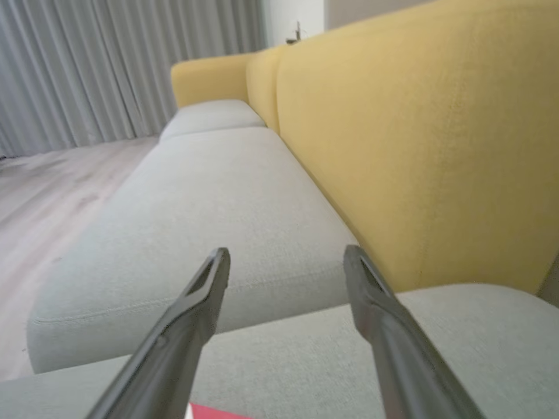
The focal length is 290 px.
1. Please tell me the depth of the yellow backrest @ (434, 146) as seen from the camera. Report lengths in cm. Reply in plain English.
The estimated depth of the yellow backrest @ (434, 146) from the camera is 37.0 cm.
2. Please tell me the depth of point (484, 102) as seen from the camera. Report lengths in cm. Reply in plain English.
The estimated depth of point (484, 102) from the camera is 33.1 cm.
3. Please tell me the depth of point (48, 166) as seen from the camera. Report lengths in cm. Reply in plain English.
The estimated depth of point (48, 166) from the camera is 254.3 cm.
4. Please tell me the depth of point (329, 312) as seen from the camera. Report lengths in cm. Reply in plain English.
The estimated depth of point (329, 312) from the camera is 31.7 cm.
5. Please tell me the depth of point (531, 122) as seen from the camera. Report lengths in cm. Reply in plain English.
The estimated depth of point (531, 122) from the camera is 33.9 cm.
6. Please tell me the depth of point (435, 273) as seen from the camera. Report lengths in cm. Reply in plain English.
The estimated depth of point (435, 273) from the camera is 43.8 cm.
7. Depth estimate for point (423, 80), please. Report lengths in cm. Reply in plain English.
The distance between the lens and point (423, 80) is 37.0 cm.
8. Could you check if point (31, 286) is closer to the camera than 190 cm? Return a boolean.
True
